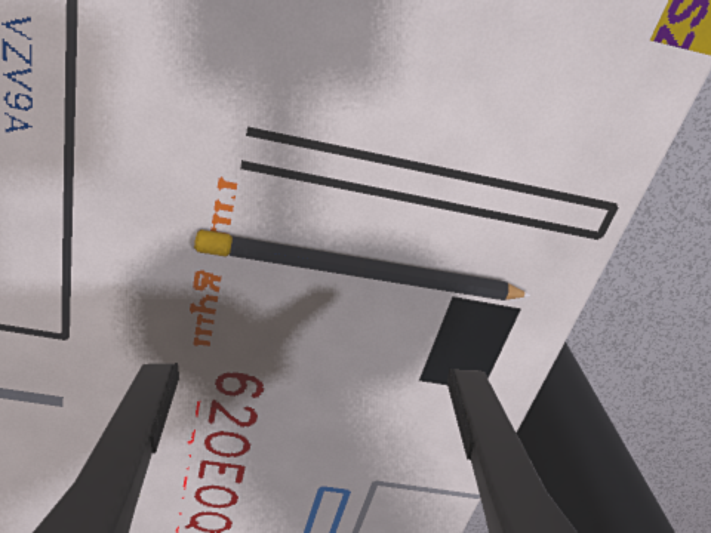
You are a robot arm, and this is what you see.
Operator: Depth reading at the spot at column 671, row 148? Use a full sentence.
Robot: The camera is separated from the spot at column 671, row 148 by 934 millimeters.
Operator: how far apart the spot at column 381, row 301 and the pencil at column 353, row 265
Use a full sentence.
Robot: Measured in 3D, the distance from the spot at column 381, row 301 to the pencil at column 353, row 265 is 21 millimeters.
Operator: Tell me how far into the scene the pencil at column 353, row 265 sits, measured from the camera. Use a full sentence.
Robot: From the lens, the pencil at column 353, row 265 is about 192 millimeters away.
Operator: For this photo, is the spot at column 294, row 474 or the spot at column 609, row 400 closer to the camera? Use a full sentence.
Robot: Of the spot at column 294, row 474 and the spot at column 609, row 400, the camera is closer to the spot at column 294, row 474.
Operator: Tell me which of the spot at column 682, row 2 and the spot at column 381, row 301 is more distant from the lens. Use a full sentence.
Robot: Of the spot at column 682, row 2 and the spot at column 381, row 301, the more distant from the viewpoint is the spot at column 381, row 301.
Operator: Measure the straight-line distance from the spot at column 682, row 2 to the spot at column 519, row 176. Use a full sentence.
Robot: Taking depth into account, the spot at column 682, row 2 and the spot at column 519, row 176 are 59 millimeters apart.
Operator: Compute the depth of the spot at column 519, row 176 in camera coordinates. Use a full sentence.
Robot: Looking through the camera, the spot at column 519, row 176 is about 188 millimeters away.
